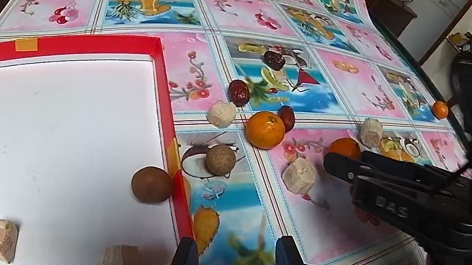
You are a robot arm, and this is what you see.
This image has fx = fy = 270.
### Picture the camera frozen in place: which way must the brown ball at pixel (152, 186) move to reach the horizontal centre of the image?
Right

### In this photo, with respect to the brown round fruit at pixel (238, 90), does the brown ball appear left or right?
Left

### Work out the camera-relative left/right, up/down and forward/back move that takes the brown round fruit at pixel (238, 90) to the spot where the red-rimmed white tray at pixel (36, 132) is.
6.1 inches left, then 1.8 inches down, then 3.1 inches back

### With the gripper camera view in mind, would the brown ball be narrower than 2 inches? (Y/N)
Y

